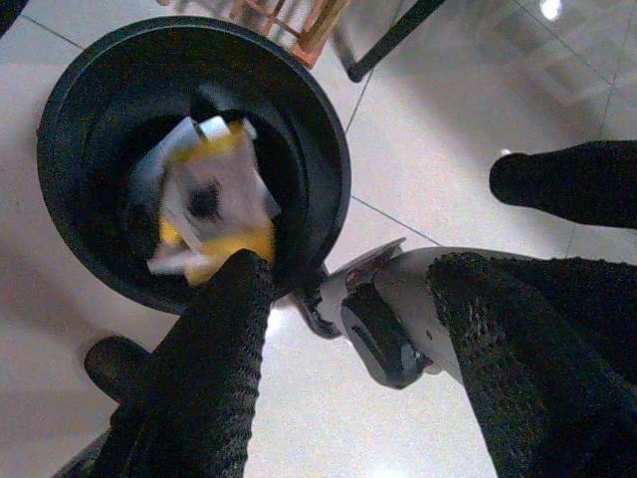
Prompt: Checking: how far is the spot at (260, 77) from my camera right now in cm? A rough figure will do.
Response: 43

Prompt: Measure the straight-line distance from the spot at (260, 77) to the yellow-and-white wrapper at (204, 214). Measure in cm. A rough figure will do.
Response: 16

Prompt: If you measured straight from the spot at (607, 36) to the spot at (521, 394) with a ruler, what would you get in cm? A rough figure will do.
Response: 117

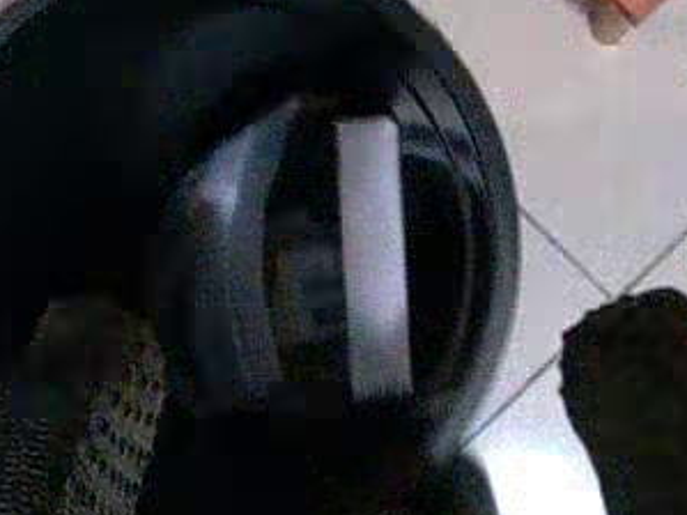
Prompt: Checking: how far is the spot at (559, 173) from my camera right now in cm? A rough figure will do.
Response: 59

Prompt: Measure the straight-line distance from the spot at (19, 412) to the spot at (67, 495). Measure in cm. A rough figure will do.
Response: 1

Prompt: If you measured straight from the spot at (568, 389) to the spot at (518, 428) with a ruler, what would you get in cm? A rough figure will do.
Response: 49

